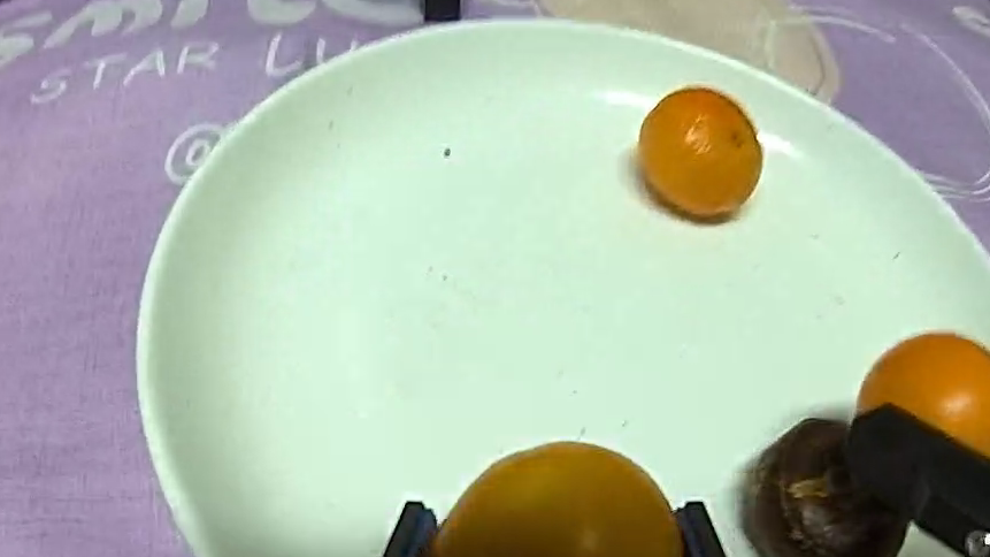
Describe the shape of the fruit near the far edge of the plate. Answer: round
Where along the depth axis is the white plate at [322, 299], counting from the camera? Answer: 18.7 centimetres
Looking at this photo, what's the depth of the small mandarin at [701, 152]? Answer: 21.5 centimetres
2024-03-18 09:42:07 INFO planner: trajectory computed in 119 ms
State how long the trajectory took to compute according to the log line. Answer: 119 ms
For a 10 centimetres opening, is the small mandarin at [701, 152] narrow enough? Answer: Yes
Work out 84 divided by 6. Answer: 14
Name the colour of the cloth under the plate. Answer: purple
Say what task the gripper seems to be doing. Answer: picking or placing fruit
